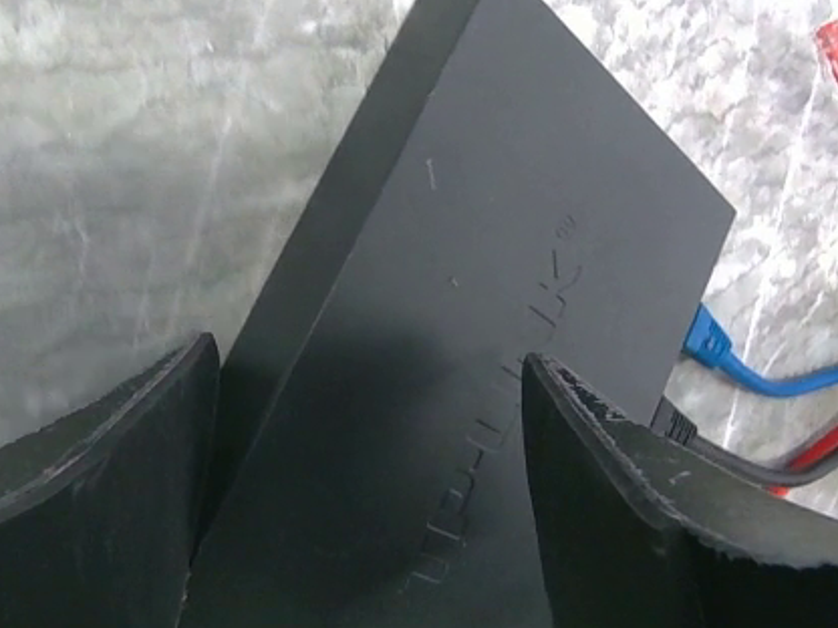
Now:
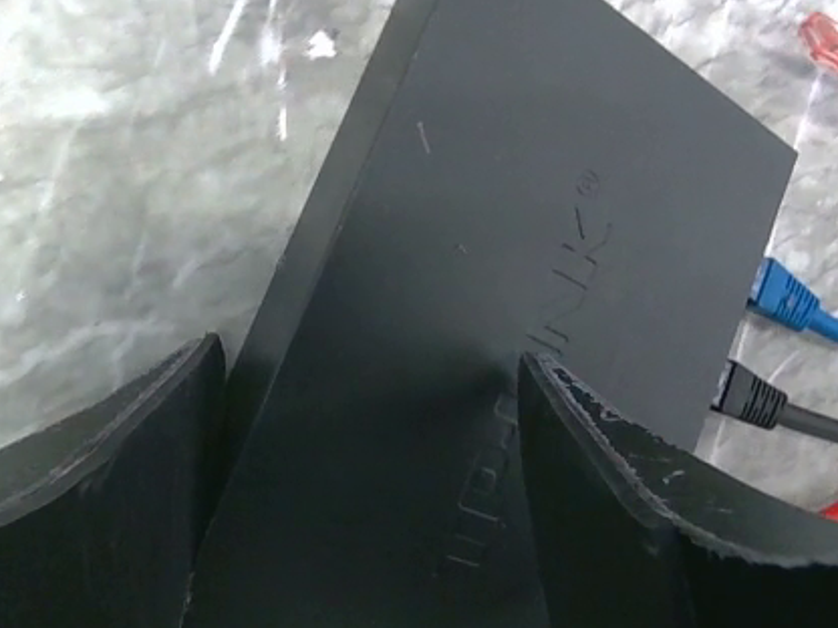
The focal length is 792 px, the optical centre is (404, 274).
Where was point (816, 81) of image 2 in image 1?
[806, 115]
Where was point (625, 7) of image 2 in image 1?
[676, 66]
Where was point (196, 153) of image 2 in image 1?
hidden
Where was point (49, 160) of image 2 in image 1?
[259, 244]
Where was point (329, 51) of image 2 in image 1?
hidden
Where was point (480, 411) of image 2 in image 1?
moved
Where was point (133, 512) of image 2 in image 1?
on the gripper
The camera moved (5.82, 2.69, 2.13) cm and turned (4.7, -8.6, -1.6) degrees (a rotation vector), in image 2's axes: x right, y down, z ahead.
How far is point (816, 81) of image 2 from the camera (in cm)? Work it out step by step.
In image 1: (806, 115)
Lens distortion: small
Corrected for the turn = (806, 115) rotated by (-4.7, 8.6, 1.6) degrees = (966, 184)
Parallax in x = 966 - 816 = 150 px
Pixels from centre = 966 - 404 = 562 px
Depth = (focal length * move right - pixels from centre * move ahead) / parallax = (792 * 5.82 - 562 * 2.13) / 150 = (4609.44 - 1197.06) / 150 = 3412.38 / 150 = 22.7 cm
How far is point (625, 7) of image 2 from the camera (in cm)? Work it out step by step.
In image 1: (676, 66)
Lens distortion: small
Corrected for the turn = (676, 66) rotated by (-4.7, 8.6, 1.6) degrees = (816, 133)
Parallax in x = 816 - 625 = 191 px
Pixels from centre = 816 - 404 = 412 px
Depth = (focal length * move right - pixels from centre * move ahead) / parallax = (792 * 5.82 - 412 * 2.13) / 191 = (4609.44 - 877.56) / 191 = 3731.88 / 191 = 19.5 cm
